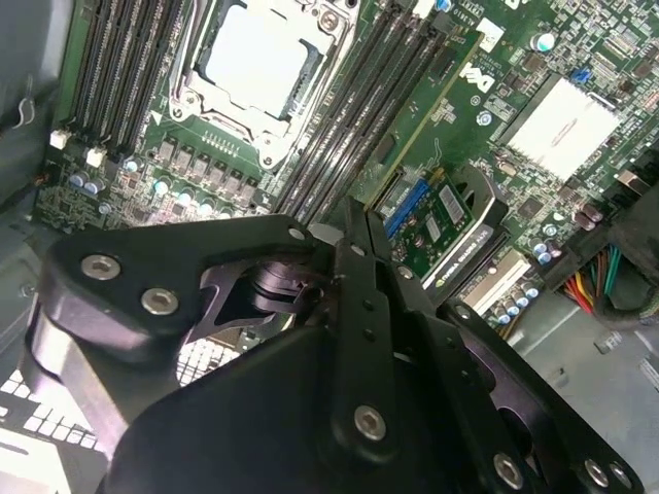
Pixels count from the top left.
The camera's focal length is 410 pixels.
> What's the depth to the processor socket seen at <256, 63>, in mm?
Around 206 millimetres
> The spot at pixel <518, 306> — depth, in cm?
Around 28.3 centimetres
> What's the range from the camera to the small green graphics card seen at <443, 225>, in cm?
Around 20.0 centimetres
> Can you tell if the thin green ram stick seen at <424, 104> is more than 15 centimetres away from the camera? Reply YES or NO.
YES
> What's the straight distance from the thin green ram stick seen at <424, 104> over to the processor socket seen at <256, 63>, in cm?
Around 8.9 centimetres
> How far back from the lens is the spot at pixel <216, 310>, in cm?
Around 10.1 centimetres
